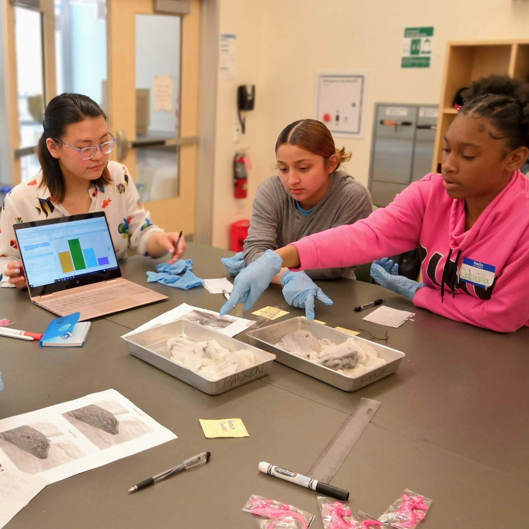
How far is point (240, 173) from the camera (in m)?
4.39
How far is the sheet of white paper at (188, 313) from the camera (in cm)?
156.8
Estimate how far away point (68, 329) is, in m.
1.41
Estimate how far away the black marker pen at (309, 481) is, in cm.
92.8
